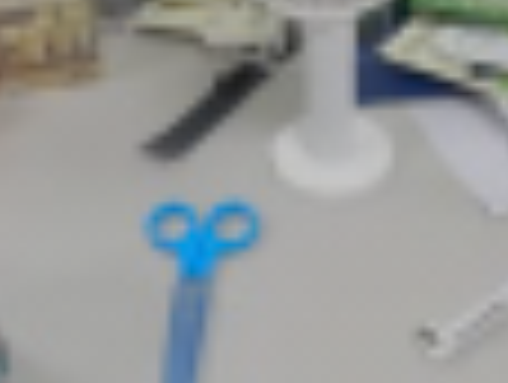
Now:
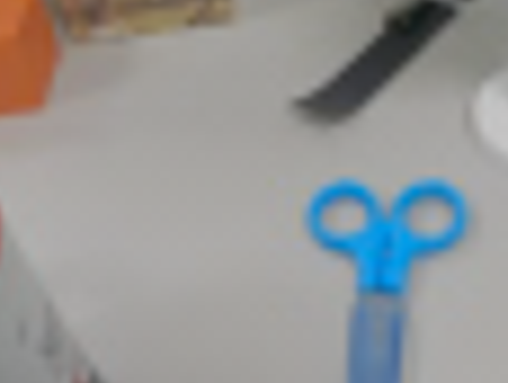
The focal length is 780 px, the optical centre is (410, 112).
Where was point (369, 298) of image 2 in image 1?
[185, 282]
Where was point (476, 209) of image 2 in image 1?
[266, 221]
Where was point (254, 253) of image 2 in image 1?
[108, 252]
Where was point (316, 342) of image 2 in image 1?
[148, 312]
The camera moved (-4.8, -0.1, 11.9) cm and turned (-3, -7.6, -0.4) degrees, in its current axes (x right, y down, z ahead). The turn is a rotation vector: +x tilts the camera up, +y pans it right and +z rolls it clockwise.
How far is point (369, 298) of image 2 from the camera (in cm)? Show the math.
Match in image 1: (185, 282)
Lens distortion: too large to triangulate
Depth by eye ≈ 26.7 cm
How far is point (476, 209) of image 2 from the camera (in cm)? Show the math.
Match in image 1: (266, 221)
Lens distortion: small
Corrected for the turn = (266, 221) rotated by (3, 7.6, 0.4) degrees = (371, 178)
Parallax in x = 371 − 476 = -105 px
Pixels from centre = 371 − 410 = -39 px
Depth = (focal length × move right − pixels from centre × move ahead) ÷ parallax = (780 × (-4.8) − (-39) × 11.9) ÷ (-105) = (-3744 − (-464.1)) ÷ (-105) = -3279.9 ÷ (-105) = 31.2 cm
